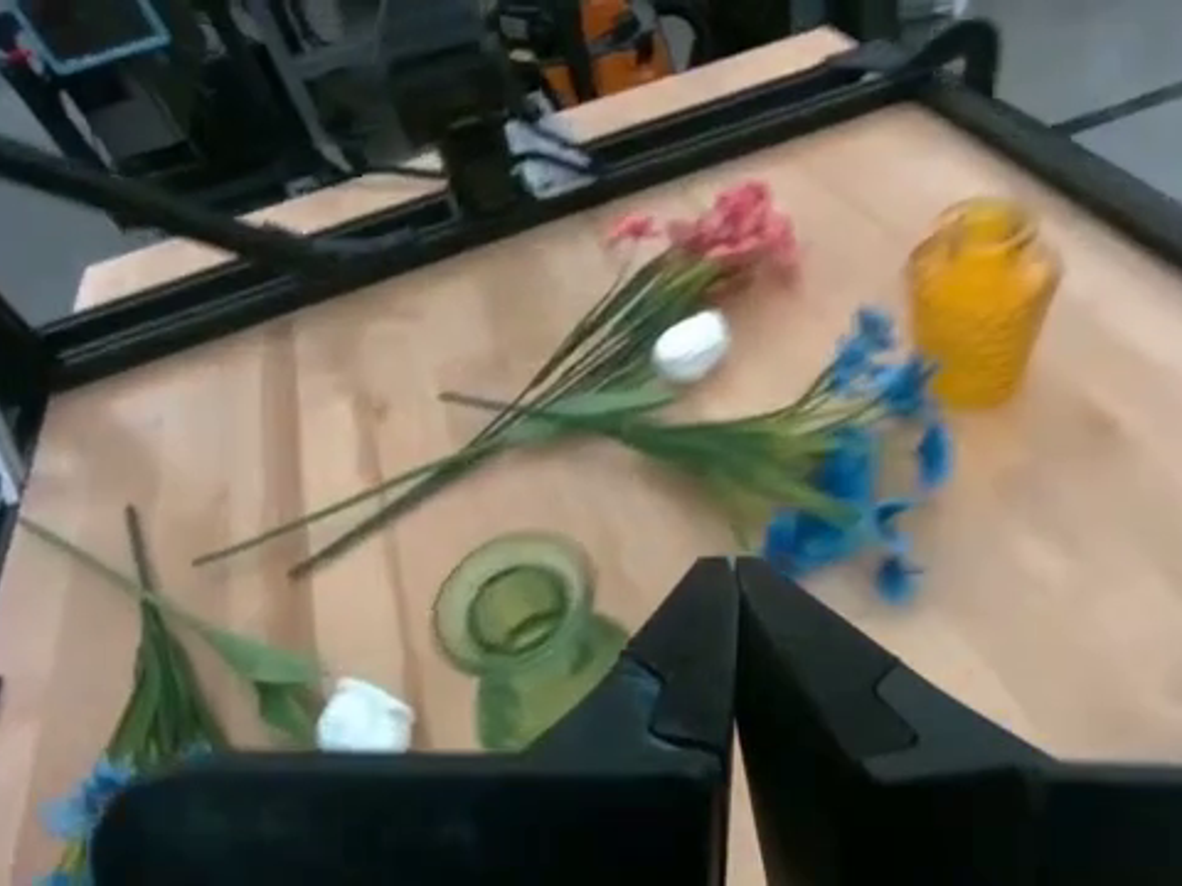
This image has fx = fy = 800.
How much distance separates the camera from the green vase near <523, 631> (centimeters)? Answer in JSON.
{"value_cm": 23.4}
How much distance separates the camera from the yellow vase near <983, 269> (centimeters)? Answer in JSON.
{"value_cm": 38.3}
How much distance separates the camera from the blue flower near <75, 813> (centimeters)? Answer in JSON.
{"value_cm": 26.8}
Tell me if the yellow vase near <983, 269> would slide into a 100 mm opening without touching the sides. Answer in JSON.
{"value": true}
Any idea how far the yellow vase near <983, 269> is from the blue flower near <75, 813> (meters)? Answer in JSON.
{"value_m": 0.429}
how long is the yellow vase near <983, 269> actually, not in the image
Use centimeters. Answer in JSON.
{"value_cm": 10.5}
